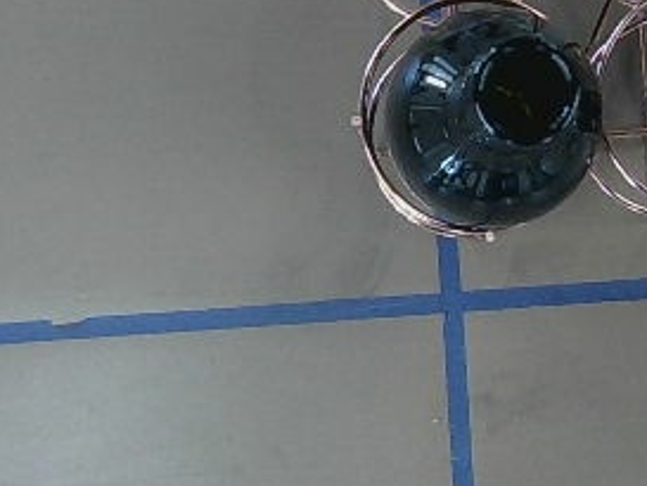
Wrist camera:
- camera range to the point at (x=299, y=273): 0.524 meters
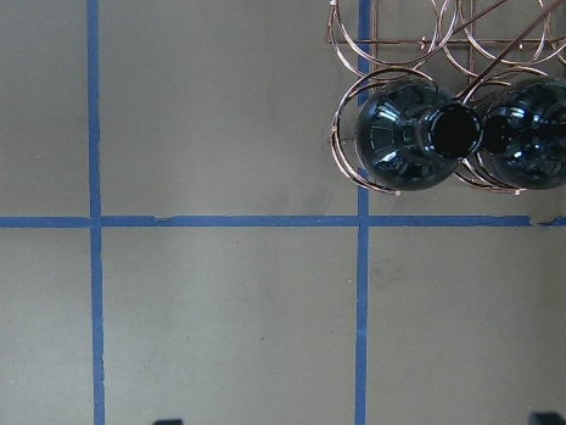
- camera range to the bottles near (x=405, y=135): 0.305 meters
